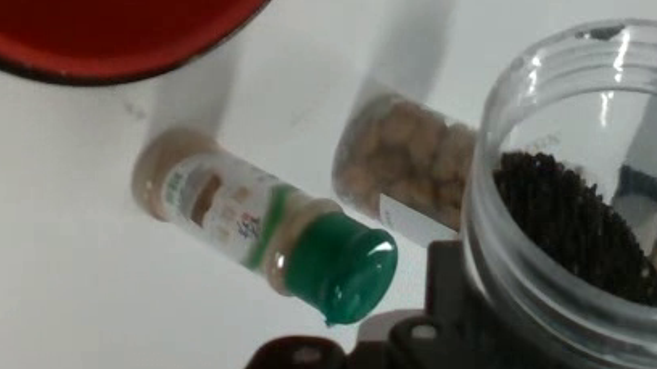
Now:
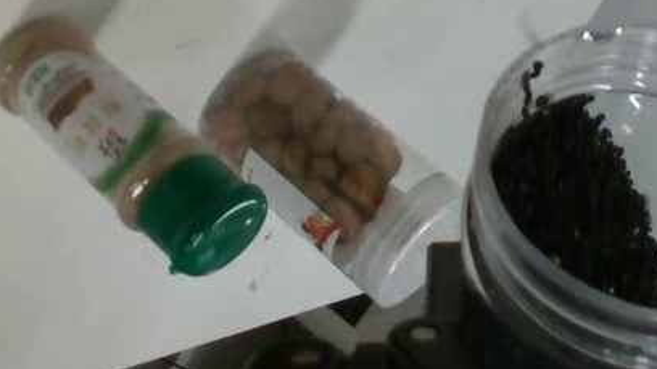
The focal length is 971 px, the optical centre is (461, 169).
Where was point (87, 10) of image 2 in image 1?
[202, 113]
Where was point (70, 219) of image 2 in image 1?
[244, 299]
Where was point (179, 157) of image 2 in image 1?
[306, 223]
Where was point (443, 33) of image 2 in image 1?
[540, 31]
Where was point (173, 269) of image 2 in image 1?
[328, 323]
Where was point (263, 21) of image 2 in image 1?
[362, 74]
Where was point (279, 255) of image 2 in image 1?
hidden
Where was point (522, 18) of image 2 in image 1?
out of view
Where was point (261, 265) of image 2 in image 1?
hidden
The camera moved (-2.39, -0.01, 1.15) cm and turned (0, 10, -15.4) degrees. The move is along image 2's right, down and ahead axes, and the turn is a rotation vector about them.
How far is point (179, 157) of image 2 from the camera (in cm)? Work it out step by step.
Match in image 1: (306, 223)
Lens distortion: small
Corrected for the turn = (306, 223) rotated by (0, -10, 15.4) degrees = (118, 157)
Disparity in x = 118 - 179 = -61 px
Pixels from centre = 118 - 461 = -343 px
Depth = (focal length · move right - pixels from centre · move ahead) / disparity = (971 · (-2.39) - (-343) · 1.15) / (-61) = (-2320.69 - (-394.45)) / (-61) = -1926.24 / (-61) = 31.6 cm
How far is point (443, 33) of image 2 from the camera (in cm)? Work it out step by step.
Match in image 1: (540, 31)
Lens distortion: small
Corrected for the turn = (540, 31) rotated by (0, -10, 15.4) degrees = (406, 35)
Disparity in x = 406 - 443 = -37 px
Pixels from centre = 406 - 461 = -55 px
Depth = (focal length · move right - pixels from centre · move ahead) / disparity = (971 · (-2.39) - (-55) · 1.15) / (-37) = (-2320.69 - (-63.25)) / (-37) = -2257.44 / (-37) = 61.0 cm
